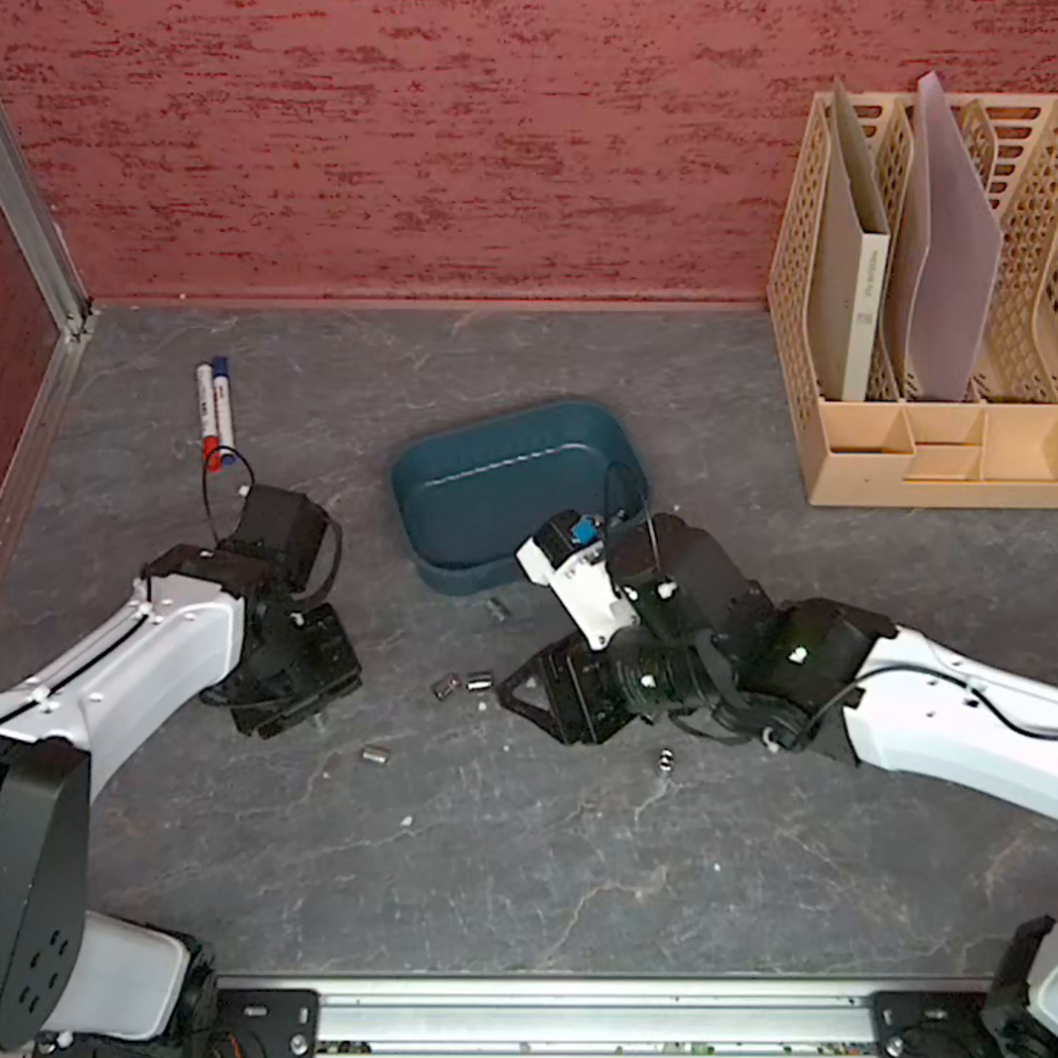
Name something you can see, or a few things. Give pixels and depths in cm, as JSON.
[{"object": "grey translucent folder", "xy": [947, 282], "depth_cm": 105.0}, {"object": "beige folder in organizer", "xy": [854, 233], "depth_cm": 88.0}]
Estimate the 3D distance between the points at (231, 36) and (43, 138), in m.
0.255
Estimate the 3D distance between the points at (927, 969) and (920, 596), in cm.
32.7
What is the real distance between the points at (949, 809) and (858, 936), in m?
0.139
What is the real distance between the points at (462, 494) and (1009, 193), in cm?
67.4
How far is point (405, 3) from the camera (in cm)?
96.6
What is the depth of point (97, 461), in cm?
109.9
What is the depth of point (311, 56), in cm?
101.4
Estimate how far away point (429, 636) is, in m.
0.966
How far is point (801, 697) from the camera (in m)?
0.563
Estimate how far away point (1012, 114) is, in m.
1.061
